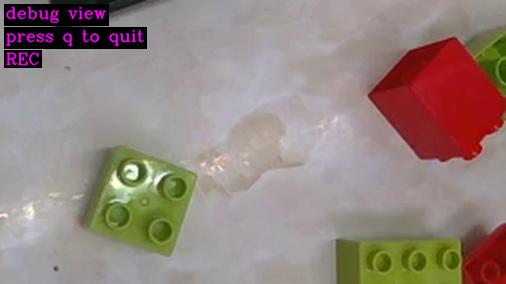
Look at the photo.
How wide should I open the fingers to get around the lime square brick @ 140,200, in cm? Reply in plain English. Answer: Roughly 3.3 centimeters.
